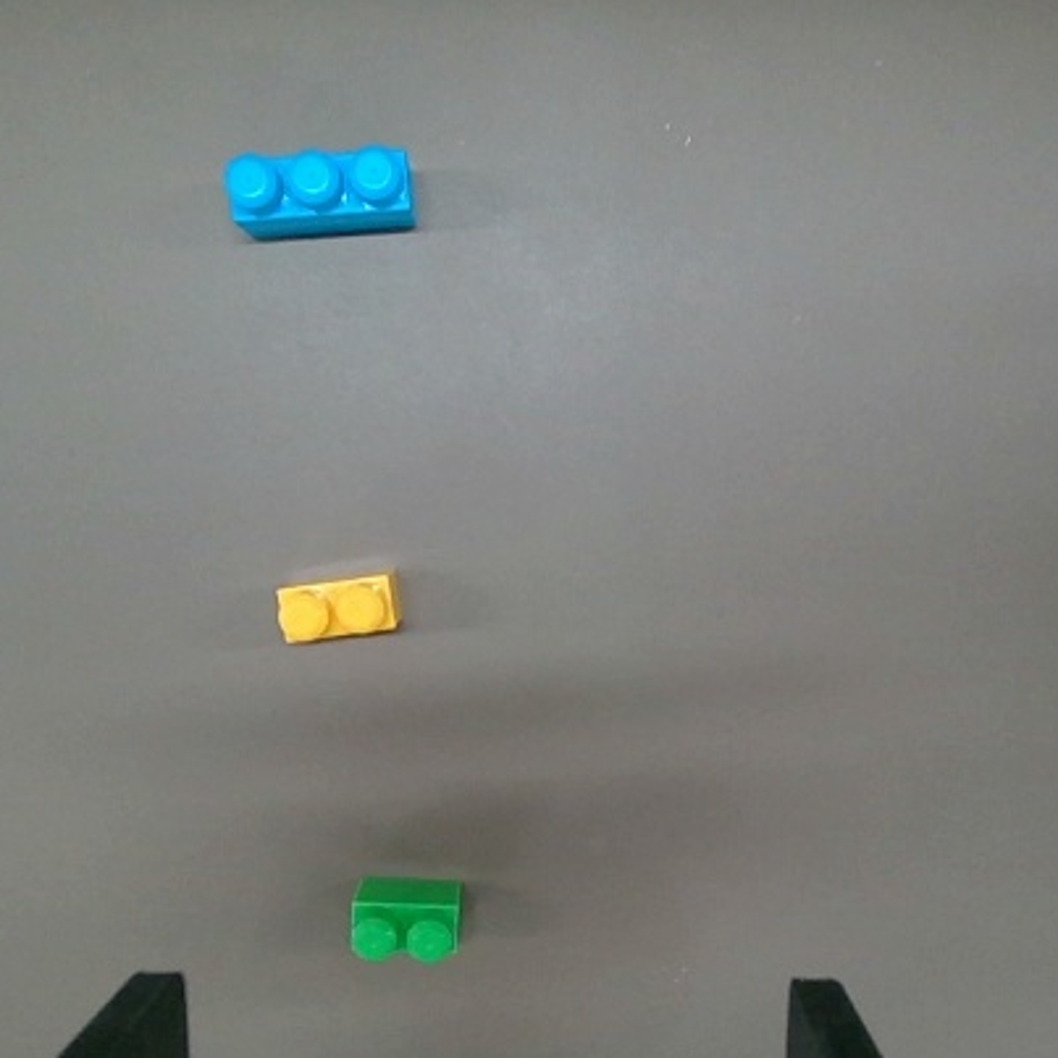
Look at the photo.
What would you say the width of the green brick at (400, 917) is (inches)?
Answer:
My estimate is 1.7 inches.
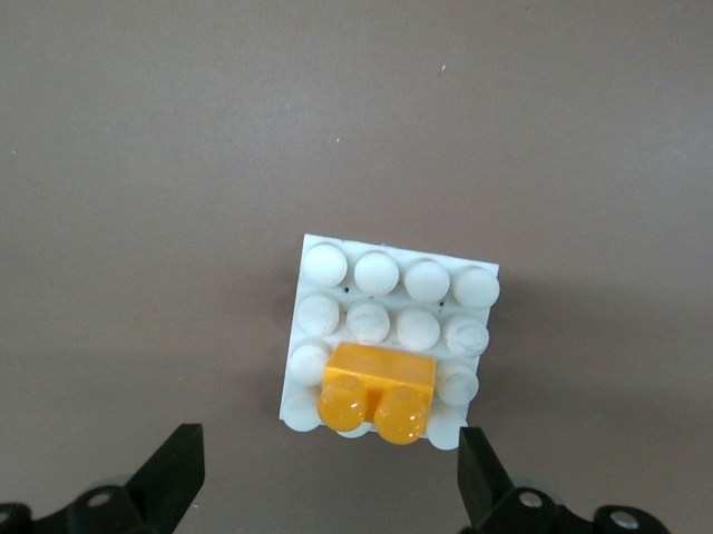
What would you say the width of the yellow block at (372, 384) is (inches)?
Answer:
My estimate is 2.4 inches.
